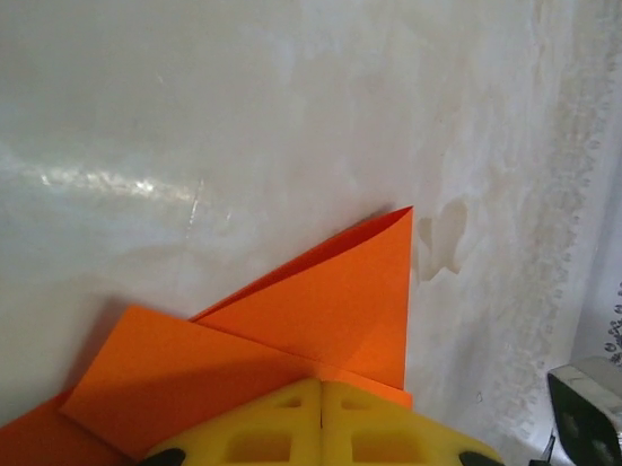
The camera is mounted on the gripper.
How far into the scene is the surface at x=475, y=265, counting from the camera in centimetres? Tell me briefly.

Close to 18 cm.

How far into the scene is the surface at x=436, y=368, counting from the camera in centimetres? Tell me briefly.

Close to 17 cm.

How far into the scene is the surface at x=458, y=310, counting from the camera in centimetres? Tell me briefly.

Close to 17 cm.

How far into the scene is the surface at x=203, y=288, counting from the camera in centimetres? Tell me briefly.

Close to 7 cm.

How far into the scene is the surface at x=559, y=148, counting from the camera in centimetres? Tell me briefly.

Close to 27 cm.

